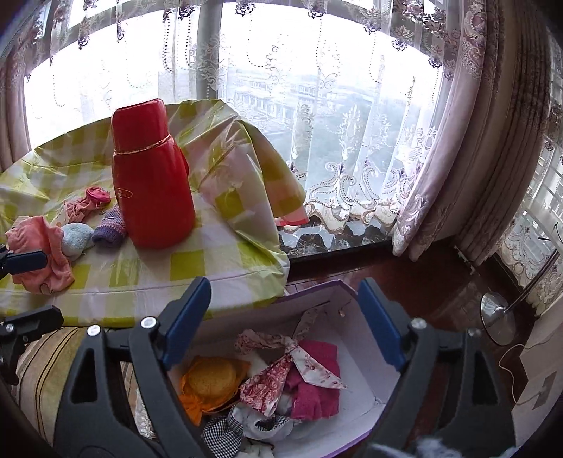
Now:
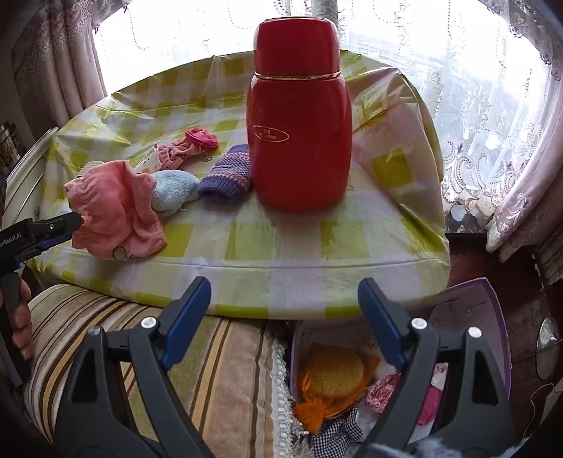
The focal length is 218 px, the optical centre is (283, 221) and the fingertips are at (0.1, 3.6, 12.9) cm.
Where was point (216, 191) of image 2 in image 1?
[102, 238]
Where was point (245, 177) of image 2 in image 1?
[121, 225]
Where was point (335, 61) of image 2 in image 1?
[162, 130]
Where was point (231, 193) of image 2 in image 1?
[112, 238]
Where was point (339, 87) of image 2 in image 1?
[168, 149]
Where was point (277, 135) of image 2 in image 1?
[126, 194]
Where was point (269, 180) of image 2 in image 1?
[133, 226]
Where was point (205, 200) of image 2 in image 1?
[98, 246]
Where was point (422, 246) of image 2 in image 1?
[254, 261]
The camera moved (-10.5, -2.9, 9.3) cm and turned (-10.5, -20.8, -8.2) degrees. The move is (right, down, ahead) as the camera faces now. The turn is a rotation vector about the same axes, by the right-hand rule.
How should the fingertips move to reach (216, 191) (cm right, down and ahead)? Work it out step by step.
In image 1: (102, 238)
Lens distortion: too large to triangulate
Depth ≈ 29.2 cm
Right of the camera ≈ -9.4 cm
Down from the camera ≈ -4.1 cm
Offset = (right, down, depth) - fingertips = (-9.4, -4.1, 29.2) - (0.1, 3.6, 12.9) = (-9.5, -7.7, 16.3) cm
Between the fingers? no
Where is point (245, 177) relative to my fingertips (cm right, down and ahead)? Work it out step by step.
In image 1: (121, 225)
Lens distortion: too large to triangulate
Depth ≈ 30.9 cm
Right of the camera ≈ -5.6 cm
Down from the camera ≈ -6.4 cm
Offset = (right, down, depth) - fingertips = (-5.6, -6.4, 30.9) - (0.1, 3.6, 12.9) = (-5.7, -10.0, 18.0) cm
Between the fingers? no
